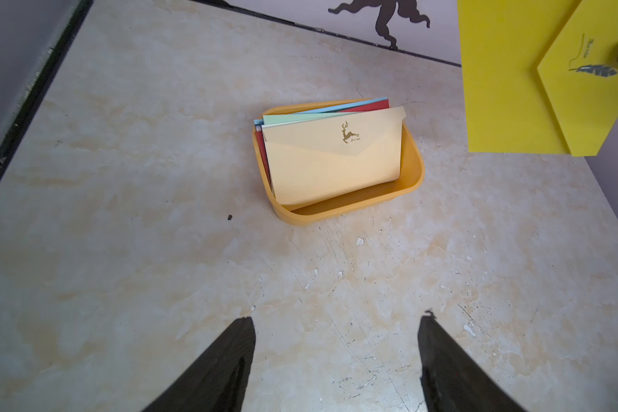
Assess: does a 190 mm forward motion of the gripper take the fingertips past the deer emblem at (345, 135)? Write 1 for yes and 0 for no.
0
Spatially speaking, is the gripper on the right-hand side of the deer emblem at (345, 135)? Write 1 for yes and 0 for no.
0
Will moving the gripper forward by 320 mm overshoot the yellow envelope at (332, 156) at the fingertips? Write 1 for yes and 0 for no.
1
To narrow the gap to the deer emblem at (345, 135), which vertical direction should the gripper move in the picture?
up
